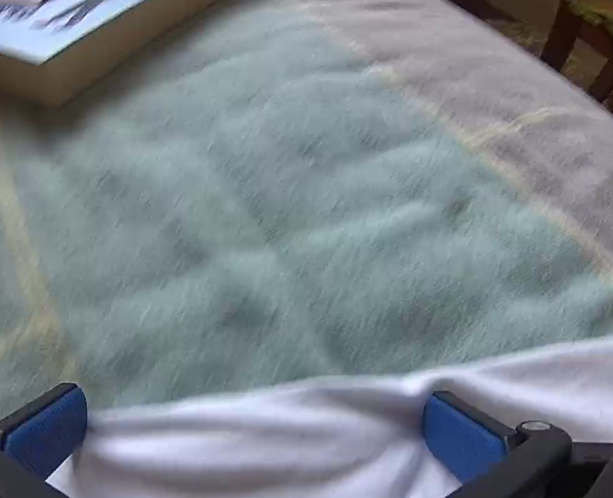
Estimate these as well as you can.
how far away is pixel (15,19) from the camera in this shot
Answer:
23.8 cm, roughly.
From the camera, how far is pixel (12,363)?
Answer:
It's about 14.2 cm away.
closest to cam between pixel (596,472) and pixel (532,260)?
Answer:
Going with pixel (596,472).
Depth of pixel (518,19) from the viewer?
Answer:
It's 121.4 cm away.
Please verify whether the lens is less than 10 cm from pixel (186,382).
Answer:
No
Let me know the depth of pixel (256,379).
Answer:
14.6 cm.
